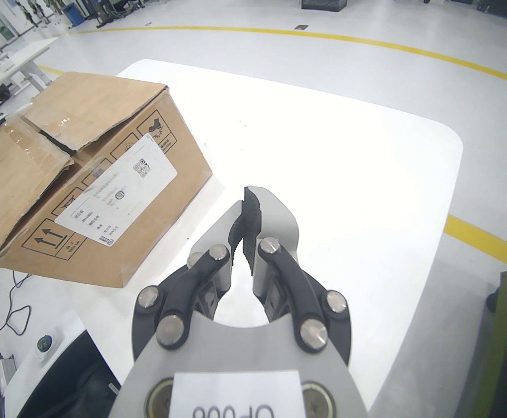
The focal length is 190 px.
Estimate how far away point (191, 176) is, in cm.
31.8
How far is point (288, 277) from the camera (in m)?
0.075
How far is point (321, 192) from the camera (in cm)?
29.3
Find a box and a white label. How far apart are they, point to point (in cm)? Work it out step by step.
Box: pixel (103, 163), depth ~ 21.0 cm
White label: pixel (263, 394), depth ~ 4.5 cm
Offset across the image ~ 18.9 cm
Depth offset = 21.0 - 4.5 = 16.5 cm
Total distance = sqrt(offset across the image**2 + depth offset**2) = sqrt(18.9**2 + 16.5**2) = 25.1 cm
